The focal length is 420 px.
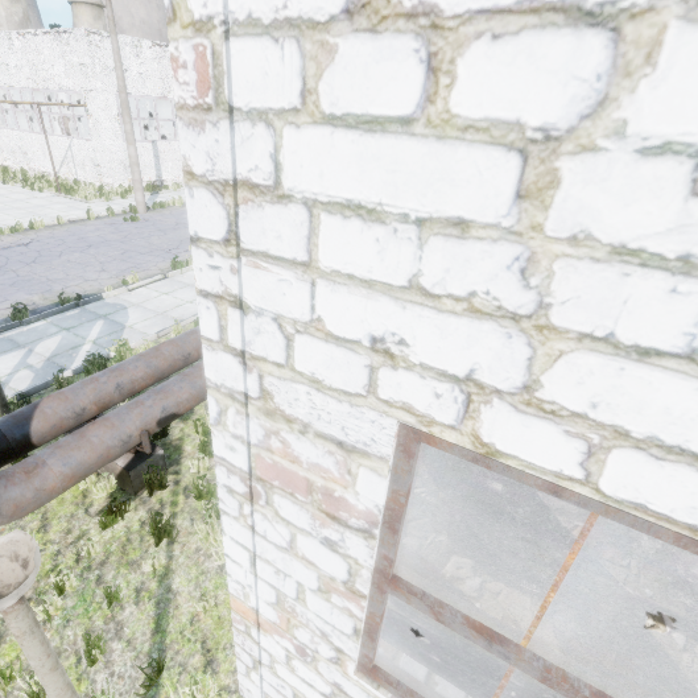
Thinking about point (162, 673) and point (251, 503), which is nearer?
point (251, 503)

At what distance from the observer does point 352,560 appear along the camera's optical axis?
2256 mm

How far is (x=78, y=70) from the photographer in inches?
888

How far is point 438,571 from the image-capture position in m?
4.56

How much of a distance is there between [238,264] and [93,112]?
93.9ft

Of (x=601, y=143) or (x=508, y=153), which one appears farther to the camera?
(x=508, y=153)

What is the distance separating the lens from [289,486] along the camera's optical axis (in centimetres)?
227

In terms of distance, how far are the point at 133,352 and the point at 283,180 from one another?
914cm

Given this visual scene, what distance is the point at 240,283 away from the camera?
73.0 inches

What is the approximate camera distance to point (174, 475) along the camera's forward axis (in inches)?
251

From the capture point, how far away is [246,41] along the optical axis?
1.41 meters

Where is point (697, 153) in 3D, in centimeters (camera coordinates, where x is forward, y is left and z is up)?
(100, -79, 44)

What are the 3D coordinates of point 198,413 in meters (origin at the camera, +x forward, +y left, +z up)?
(7.71, 2.81, -1.21)

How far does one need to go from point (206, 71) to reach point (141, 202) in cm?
2250

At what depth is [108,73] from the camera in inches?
903

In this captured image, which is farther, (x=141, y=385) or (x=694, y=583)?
(x=141, y=385)

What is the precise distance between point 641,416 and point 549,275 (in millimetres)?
500

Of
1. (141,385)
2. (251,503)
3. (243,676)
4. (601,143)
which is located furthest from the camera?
(141,385)

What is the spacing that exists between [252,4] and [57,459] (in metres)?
5.27

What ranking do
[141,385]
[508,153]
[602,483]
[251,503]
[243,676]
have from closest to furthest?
[508,153], [602,483], [251,503], [243,676], [141,385]

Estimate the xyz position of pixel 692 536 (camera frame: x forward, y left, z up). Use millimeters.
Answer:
(1346, -1057, -581)

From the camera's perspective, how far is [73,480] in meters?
4.94

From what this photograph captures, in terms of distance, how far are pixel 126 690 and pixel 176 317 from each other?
8538mm
